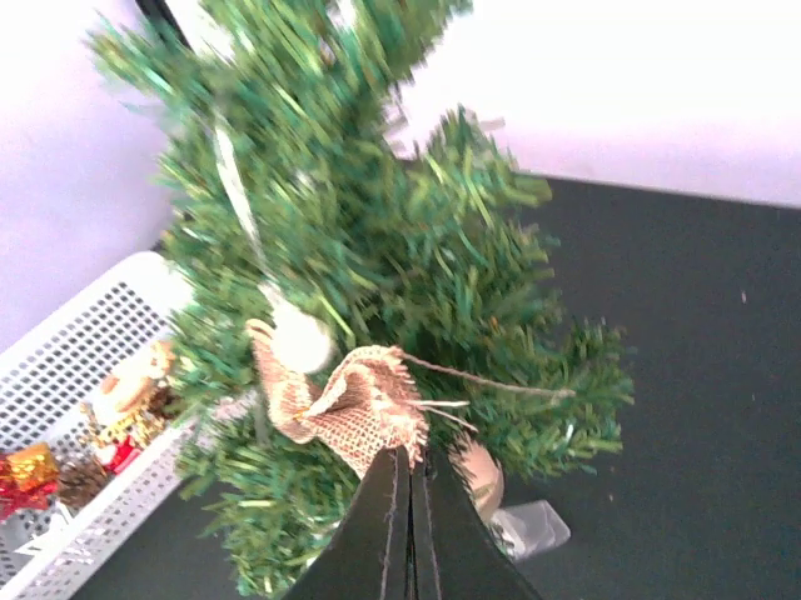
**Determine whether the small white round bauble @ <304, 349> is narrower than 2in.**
Yes.

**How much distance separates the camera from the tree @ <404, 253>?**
6.8in.

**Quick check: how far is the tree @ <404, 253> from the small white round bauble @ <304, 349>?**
2.5in.

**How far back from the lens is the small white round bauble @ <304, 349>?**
4.9in.

